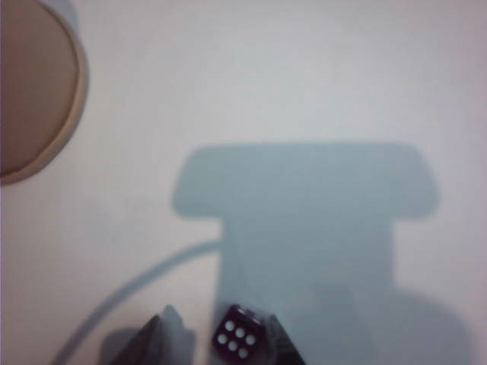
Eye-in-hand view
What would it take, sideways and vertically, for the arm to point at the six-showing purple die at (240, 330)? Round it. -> 1 centimeter right; 1 centimeter down
